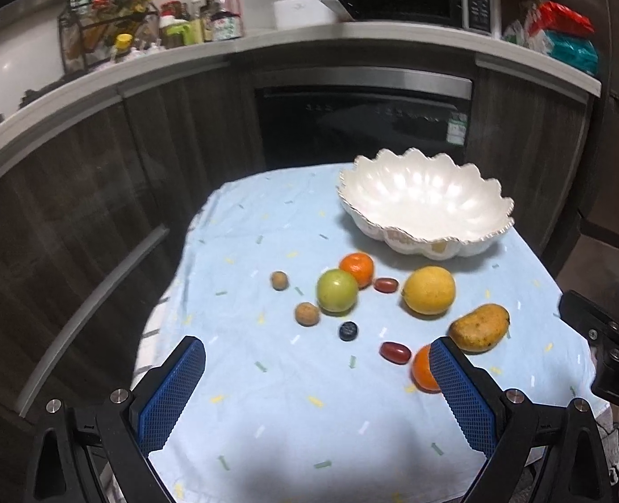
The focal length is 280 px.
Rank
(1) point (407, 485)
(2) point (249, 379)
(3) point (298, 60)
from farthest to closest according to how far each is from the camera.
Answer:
(3) point (298, 60), (2) point (249, 379), (1) point (407, 485)

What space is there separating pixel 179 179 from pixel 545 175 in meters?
0.940

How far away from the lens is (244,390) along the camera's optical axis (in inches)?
9.61

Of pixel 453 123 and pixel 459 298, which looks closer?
pixel 459 298

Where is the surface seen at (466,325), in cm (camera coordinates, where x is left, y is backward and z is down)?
(-16.3, -24.5, 7.7)

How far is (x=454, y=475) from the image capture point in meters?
0.154

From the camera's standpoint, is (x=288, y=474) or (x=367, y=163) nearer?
(x=288, y=474)

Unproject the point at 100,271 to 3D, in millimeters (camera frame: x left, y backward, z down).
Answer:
(434, -447, 37)

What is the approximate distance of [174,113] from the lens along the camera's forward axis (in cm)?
52.9

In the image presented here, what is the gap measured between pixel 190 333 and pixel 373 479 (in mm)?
256

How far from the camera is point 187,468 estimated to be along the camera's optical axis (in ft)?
0.580

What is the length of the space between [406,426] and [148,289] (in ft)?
2.020

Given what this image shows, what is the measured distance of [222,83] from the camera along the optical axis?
63.4cm

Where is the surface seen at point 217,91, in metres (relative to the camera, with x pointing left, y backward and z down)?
(0.254, -0.629, -0.438)

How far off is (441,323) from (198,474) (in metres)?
0.303

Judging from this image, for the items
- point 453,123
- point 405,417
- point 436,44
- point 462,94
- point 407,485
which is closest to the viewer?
point 407,485

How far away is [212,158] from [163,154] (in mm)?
176

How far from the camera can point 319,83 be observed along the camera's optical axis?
620 mm

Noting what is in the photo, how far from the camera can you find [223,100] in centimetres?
66.3

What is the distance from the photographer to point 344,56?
549 mm

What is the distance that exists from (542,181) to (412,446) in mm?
712

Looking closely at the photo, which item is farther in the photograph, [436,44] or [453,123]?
[453,123]

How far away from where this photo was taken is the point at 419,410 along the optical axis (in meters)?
0.210
